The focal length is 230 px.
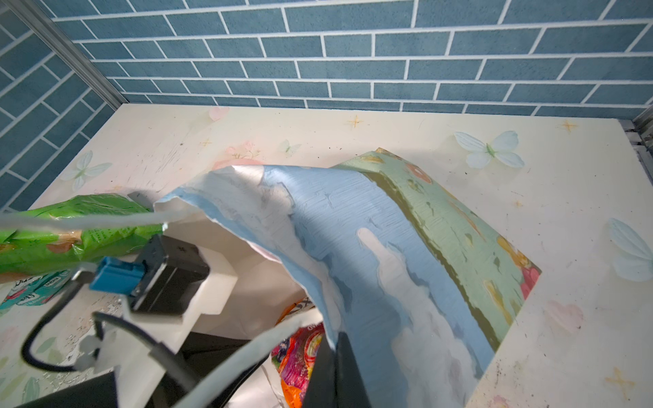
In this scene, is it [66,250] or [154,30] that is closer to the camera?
[66,250]

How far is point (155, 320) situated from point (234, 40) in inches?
19.36

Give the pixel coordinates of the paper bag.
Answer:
(388,247)

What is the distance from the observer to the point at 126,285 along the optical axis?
0.114 m

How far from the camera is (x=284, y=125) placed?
19.03 inches

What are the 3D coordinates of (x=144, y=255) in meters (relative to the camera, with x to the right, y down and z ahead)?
(-0.103, 0.022, 0.126)

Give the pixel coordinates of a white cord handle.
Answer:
(253,351)

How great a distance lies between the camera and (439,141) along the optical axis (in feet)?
1.363

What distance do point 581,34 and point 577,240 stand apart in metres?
0.278

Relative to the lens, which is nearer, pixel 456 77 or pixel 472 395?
pixel 472 395

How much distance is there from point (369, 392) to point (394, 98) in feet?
1.588

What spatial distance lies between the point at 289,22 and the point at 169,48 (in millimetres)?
283

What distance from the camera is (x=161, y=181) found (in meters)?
0.451

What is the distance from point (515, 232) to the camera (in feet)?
1.076

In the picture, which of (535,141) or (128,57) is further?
(128,57)

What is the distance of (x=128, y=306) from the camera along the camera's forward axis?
0.376 ft

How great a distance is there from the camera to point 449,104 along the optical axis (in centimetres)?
45.4

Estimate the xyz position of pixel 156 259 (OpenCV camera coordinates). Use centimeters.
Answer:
(-9.1, 2.2, 11.9)

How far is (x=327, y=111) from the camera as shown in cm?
49.0
